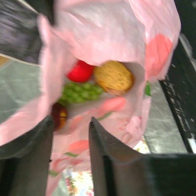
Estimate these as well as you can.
Question: From the jaws, how far left or right is the apple at (80, 71) in metres? Digits only. Use signs: + is right.
Answer: 0.008

